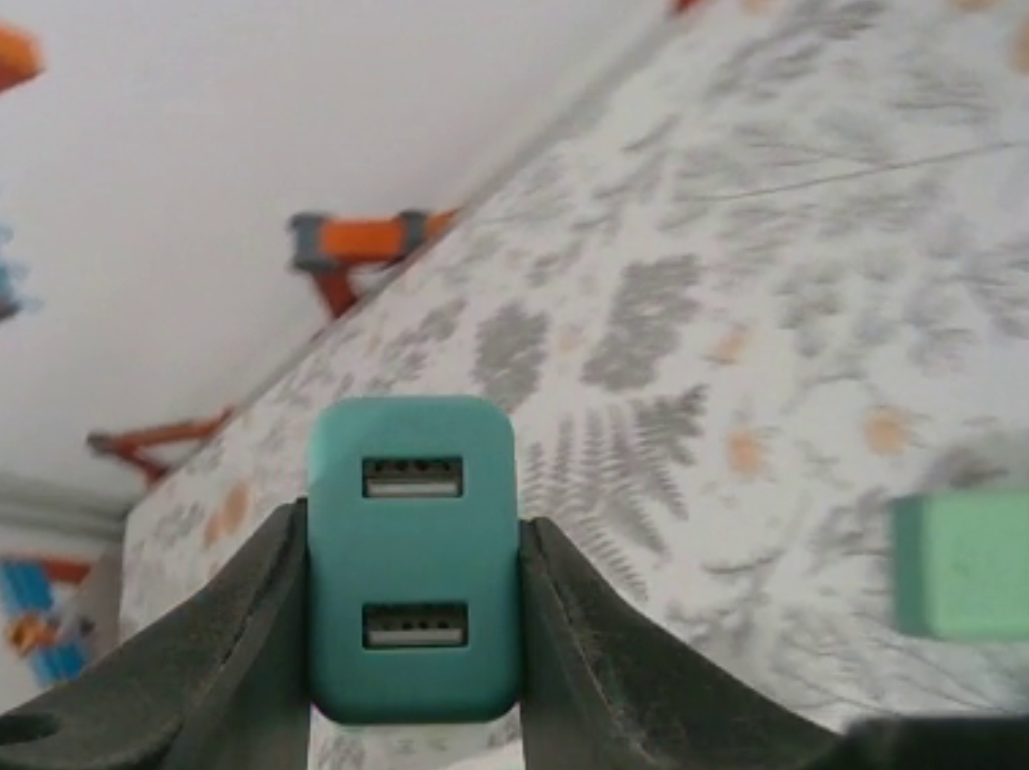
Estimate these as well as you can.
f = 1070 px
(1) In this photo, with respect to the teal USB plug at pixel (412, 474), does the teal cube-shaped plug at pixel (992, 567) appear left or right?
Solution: Right.
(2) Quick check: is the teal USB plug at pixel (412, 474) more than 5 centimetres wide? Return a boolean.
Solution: False
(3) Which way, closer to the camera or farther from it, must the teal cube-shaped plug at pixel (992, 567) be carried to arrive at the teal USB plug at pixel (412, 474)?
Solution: Closer.
